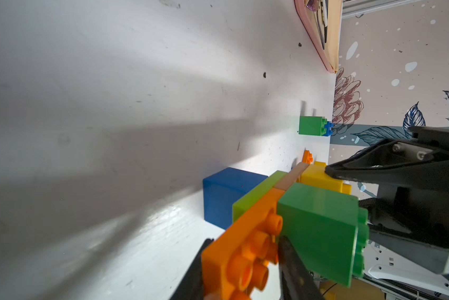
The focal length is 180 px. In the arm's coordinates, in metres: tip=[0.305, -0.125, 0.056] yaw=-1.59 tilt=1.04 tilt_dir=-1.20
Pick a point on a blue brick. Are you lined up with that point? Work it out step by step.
Blue brick: at (227, 194)
Where the gripper would land if it went straight down: (244, 244)
Offset right in the picture ≈ 0.019 m (as if seen from straight overhead; perspective puts the point's pixel left of the landing spot)
Offset up in the picture ≈ 0.013 m
Picture right, in the arm's axes = (cos(yaw), sin(yaw)) = (cos(-1.59), sin(-1.59)) = (-0.019, -1.000)
Picture up, in the arm's axes = (-sin(yaw), cos(yaw)) = (1.000, -0.019)
Move = offset right · picture right + offset up · picture up = 0.019 · (-0.019, -1.000) + 0.013 · (1.000, -0.019) = (0.013, -0.019) m
Target = tip + move = (0.305, -0.125) + (0.013, -0.019) = (0.318, -0.144) m
Distance to move = √(0.013² + (-0.019)²) = 0.023 m
Lined up (within 0.02 m)? 0.023 ≥ 0.02, so no
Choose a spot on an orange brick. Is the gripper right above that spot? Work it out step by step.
Orange brick: at (238, 258)
Where the gripper would land if it went straight down: (244, 244)
Offset right in the picture ≈ -0.024 m
Offset up in the picture ≈ 0.014 m (as if seen from straight overhead; perspective puts the point's pixel below the landing spot)
Picture right, in the arm's axes = (cos(yaw), sin(yaw)) = (cos(-1.59), sin(-1.59)) = (-0.019, -1.000)
Picture up, in the arm's axes = (-sin(yaw), cos(yaw)) = (1.000, -0.019)
Move = offset right · picture right + offset up · picture up = -0.024 · (-0.019, -1.000) + 0.014 · (1.000, -0.019) = (0.014, 0.024) m
Target = tip + move = (0.305, -0.125) + (0.014, 0.024) = (0.319, -0.101) m
Distance to move = √(0.014² + 0.024²) = 0.028 m
Lined up (within 0.02 m)? 0.028 ≥ 0.02, so no
